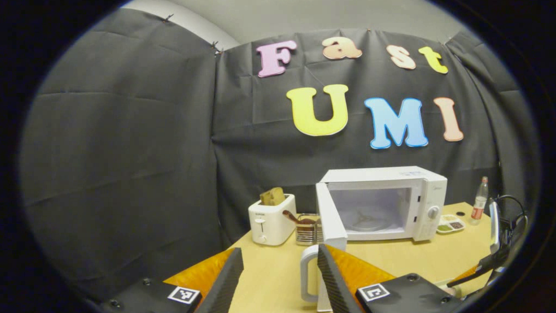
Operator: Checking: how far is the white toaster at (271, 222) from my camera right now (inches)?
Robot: ~22.6 inches
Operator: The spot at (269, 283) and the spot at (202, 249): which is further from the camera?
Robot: The spot at (202, 249)
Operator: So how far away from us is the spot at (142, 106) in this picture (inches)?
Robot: ~23.5 inches
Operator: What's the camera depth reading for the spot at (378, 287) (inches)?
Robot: ~2.1 inches
